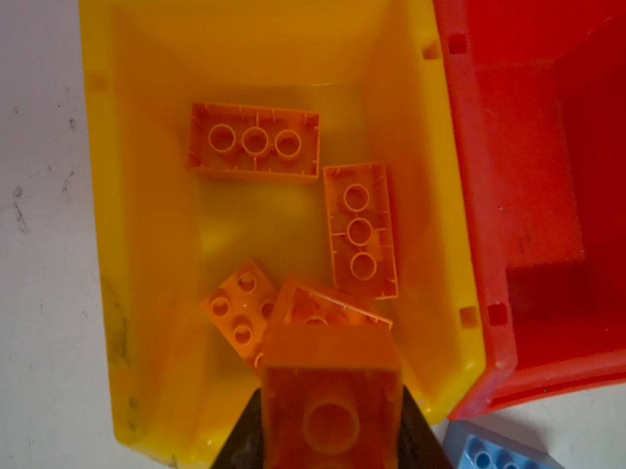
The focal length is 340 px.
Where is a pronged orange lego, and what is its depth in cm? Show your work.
Location: (332, 369)
Opposite edges: (263, 425), (399, 425)
Size in the image = 399 - 263 = 136 px
Actual size ≈ 2.8 cm
Depth = focal length · actual size / size in the image = 340 · 2.8 / 136 = 7.0 cm
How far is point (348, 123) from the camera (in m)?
0.191
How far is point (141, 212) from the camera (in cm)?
11.9
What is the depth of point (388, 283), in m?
0.171
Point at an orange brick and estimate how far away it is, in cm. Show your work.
Location: (255, 143)
Opposite edges: (189, 138), (319, 148)
Size in the image = √((319 - 189)² + (148 - 138)²) = 130 px
Actual size ≈ 6.5 cm
Depth = focal length · actual size / size in the image = 340 · 6.5 / 130 = 17.0 cm
